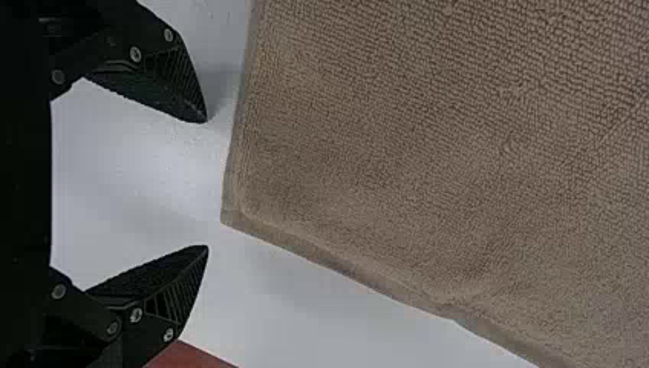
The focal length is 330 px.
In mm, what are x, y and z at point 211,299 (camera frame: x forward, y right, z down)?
(271, -96, 96)

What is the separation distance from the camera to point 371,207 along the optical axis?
188 mm

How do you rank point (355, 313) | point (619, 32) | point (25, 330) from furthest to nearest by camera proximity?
point (355, 313) > point (619, 32) > point (25, 330)

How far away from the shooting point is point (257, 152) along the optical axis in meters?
0.190

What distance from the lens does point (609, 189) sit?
0.490 ft

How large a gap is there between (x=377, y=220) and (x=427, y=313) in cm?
7.9

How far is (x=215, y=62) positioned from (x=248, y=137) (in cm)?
4.2

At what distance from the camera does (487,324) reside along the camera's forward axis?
8.16 inches

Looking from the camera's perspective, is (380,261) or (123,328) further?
(380,261)

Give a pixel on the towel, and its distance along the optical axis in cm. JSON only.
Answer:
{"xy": [427, 154], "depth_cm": 16.4}

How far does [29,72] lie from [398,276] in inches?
7.57

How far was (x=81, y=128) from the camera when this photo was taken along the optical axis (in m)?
0.221

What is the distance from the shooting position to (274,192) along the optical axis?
0.658ft

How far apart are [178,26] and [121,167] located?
0.113 meters

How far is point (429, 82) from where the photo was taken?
0.148 metres

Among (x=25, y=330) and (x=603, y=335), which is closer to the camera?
(x=25, y=330)

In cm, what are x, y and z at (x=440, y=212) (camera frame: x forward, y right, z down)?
(17.8, 5.9, 1.6)

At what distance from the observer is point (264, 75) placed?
16.7cm
